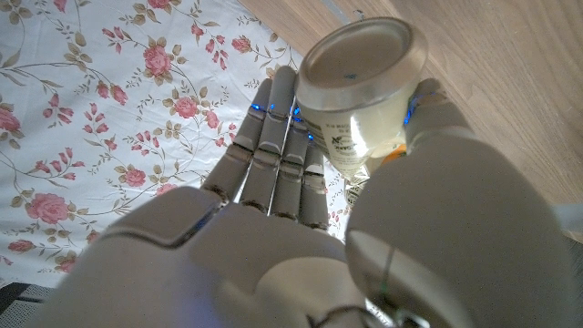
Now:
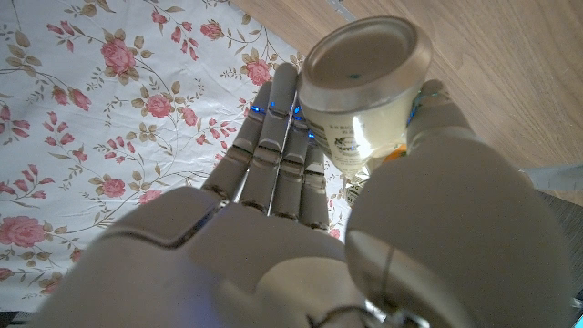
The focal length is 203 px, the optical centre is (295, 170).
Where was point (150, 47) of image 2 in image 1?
[186, 55]
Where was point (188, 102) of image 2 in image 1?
[212, 106]
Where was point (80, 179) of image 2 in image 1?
[107, 166]
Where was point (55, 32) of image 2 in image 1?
[108, 35]
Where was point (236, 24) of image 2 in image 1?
[264, 41]
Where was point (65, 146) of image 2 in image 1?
[99, 134]
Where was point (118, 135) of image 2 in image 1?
[146, 129]
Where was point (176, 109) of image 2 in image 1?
[201, 112]
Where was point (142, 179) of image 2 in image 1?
[162, 172]
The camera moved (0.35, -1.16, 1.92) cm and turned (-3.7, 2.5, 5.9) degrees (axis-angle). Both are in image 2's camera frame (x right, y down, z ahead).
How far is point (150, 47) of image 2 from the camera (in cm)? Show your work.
Match in image 1: (186, 55)
Lens distortion: small, but non-square pixels can throw off triangulation
Estimated depth ≈ 42.9 cm
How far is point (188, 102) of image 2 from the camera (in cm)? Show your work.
Match in image 1: (212, 106)
Lens distortion: small
Corrected for the turn = (212, 106) rotated by (3.7, -2.5, -5.9) degrees = (192, 100)
Shift in x = 192 - 188 = 4 px, too small to triangulate
Estimated depth ≈ 48.4 cm
